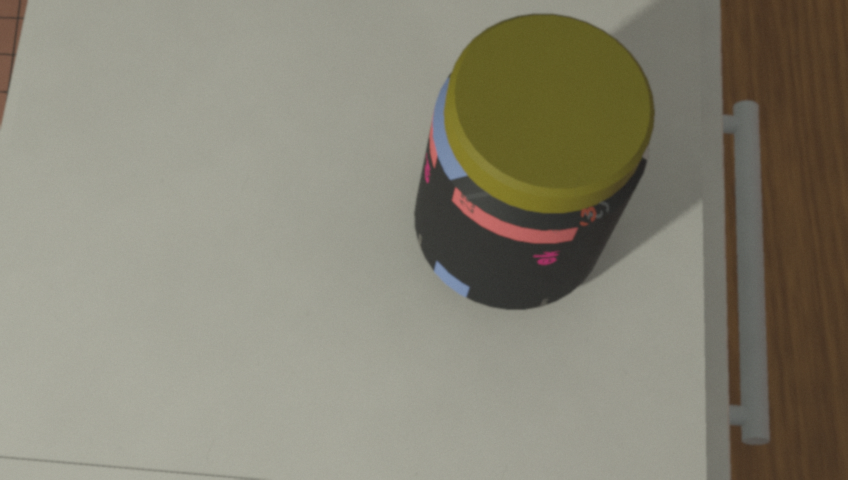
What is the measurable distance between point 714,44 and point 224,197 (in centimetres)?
20.8

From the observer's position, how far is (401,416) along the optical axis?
18.88 inches

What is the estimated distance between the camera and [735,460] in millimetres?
1566

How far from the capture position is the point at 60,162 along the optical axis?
50.6cm

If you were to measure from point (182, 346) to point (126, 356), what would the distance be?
0.75 inches

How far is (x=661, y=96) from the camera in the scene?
539mm

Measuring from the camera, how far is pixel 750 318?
0.583 meters

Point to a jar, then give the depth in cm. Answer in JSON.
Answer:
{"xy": [531, 159], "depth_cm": 41.6}

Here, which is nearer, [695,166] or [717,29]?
[695,166]

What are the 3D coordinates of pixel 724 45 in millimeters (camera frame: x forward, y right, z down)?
(1783, 383, -248)

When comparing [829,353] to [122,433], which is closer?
[122,433]

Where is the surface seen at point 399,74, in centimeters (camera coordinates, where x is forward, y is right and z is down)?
(53.3, -0.9, -6.3)

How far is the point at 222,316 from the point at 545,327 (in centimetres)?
11.4

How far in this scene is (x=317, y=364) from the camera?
48.4 centimetres

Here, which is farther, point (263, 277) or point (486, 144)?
point (263, 277)

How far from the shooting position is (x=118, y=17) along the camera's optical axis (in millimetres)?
532

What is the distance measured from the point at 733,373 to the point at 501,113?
49.06 inches

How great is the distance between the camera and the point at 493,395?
1.593ft
